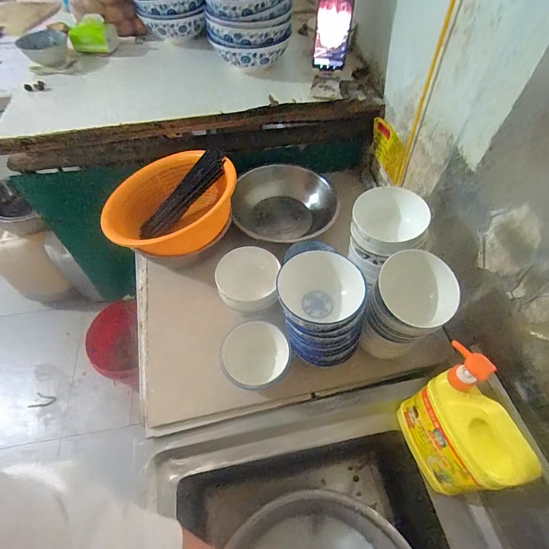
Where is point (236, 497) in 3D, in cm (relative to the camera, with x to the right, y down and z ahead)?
(-8.4, 48.8, 73.0)

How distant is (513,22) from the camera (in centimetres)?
45.4

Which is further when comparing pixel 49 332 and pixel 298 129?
pixel 49 332

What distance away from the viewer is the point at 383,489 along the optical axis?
0.713 metres

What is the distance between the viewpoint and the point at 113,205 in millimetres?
748

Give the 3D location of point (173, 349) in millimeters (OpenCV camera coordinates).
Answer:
(-203, 152, 670)

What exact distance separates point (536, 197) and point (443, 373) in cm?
27.5

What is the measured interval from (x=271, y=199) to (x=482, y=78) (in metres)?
0.522

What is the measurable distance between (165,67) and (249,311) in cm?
80.5

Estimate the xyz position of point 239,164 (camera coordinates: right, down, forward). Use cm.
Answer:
(-9.9, -31.4, 94.4)

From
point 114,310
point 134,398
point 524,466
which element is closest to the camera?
point 524,466

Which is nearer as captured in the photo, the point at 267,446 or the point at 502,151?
the point at 502,151

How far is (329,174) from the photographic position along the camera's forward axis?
95.3cm

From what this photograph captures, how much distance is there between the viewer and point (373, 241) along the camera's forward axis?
55.5 centimetres

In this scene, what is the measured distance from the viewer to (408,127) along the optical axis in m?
0.718

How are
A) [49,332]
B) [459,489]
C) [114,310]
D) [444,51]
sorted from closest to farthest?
[459,489] < [444,51] < [114,310] < [49,332]

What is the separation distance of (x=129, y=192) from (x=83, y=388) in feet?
3.315

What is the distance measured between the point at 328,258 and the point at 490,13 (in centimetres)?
42.5

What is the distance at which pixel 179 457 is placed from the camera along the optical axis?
0.581m

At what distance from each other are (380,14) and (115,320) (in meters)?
1.254

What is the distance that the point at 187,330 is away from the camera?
687 millimetres

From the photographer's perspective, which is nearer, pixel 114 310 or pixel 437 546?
pixel 437 546

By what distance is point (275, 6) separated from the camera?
750 millimetres
